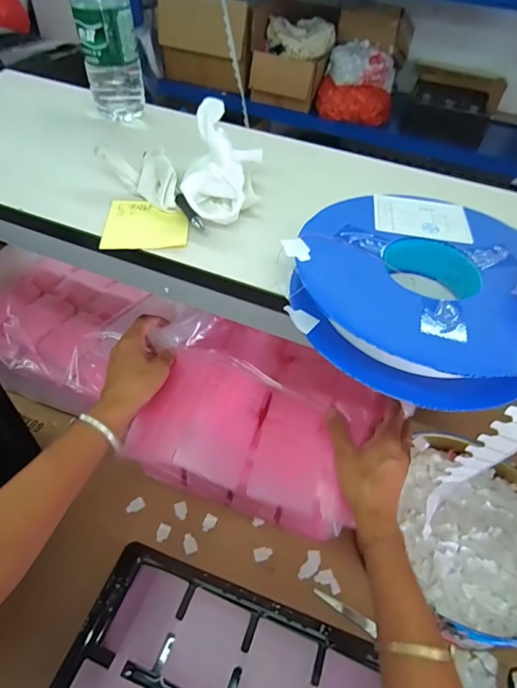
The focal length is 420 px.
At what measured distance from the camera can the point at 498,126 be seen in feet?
6.60

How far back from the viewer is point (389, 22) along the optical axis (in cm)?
173.0

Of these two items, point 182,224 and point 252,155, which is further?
point 252,155

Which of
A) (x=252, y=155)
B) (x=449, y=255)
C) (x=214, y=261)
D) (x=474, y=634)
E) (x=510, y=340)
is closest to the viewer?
(x=510, y=340)

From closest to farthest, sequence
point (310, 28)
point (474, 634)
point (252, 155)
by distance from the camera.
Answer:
point (252, 155), point (474, 634), point (310, 28)

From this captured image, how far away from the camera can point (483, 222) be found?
362 millimetres

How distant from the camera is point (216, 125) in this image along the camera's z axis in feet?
1.31

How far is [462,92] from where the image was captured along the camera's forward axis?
179.8cm

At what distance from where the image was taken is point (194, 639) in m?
0.47

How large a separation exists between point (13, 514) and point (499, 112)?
7.998ft

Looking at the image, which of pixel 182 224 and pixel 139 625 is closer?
pixel 182 224

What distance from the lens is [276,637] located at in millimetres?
472

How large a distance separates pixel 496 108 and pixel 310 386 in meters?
2.06

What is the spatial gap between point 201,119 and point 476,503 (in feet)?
2.22

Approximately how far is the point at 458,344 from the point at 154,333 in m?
0.38

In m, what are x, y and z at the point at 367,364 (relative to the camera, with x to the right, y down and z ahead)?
(0.077, 0.015, 0.294)

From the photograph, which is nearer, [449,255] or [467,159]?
[449,255]

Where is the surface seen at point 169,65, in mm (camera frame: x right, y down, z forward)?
(-408, -1283, 1908)

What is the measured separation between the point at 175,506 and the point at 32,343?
1.140ft

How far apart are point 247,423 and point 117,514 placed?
12.50 inches

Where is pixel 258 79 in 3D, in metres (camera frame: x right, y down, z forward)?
(0.001, -1.154, 1.807)

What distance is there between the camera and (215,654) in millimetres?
460

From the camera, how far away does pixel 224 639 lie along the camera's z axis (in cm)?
46.9
